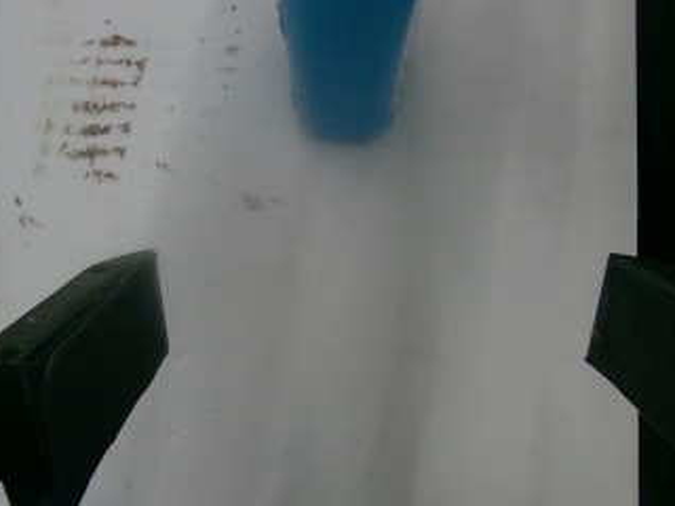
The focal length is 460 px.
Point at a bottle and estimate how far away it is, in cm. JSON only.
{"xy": [349, 64], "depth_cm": 14.8}
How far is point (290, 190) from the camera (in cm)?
19.8
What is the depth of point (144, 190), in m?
0.20
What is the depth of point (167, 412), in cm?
18.0
